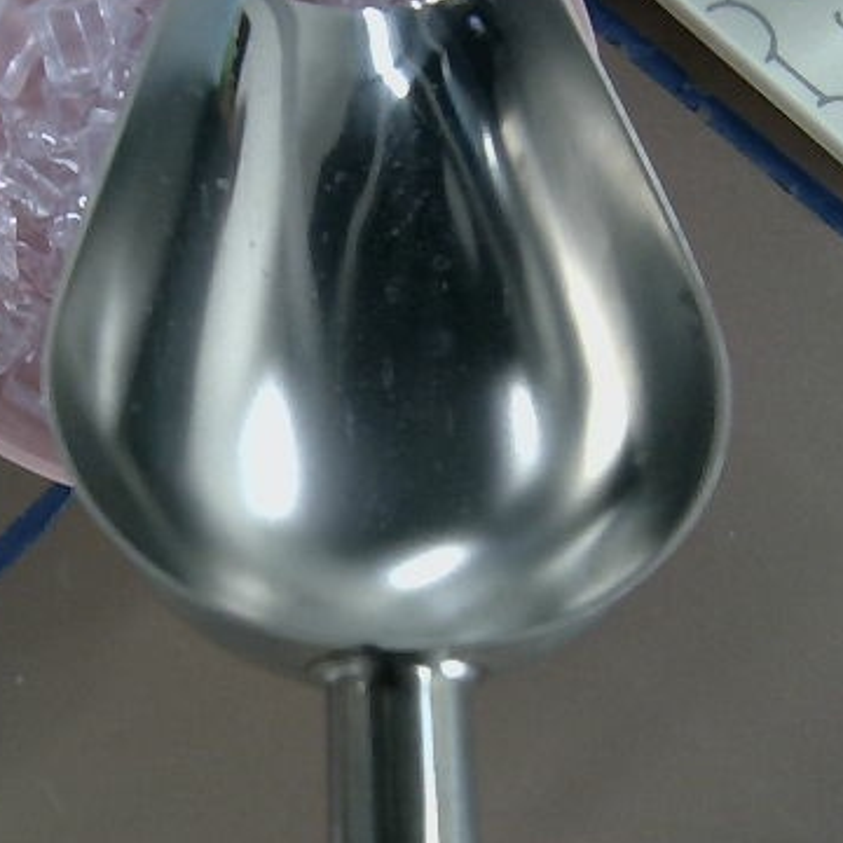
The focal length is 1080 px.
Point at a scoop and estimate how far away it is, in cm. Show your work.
Position in the image: (387, 373)
Endpoints: (153, 578), (710, 316)
Size in pixels = √((710 - 153)² + (578 - 316)²) = 616 px
Physical size ≈ 8.5 cm
Distance = focal length · physical size / size in pixels = 1080 · 8.5 / 616 = 14.9 cm
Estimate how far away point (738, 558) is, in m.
0.35
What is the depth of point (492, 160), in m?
0.15
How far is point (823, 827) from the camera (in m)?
0.33
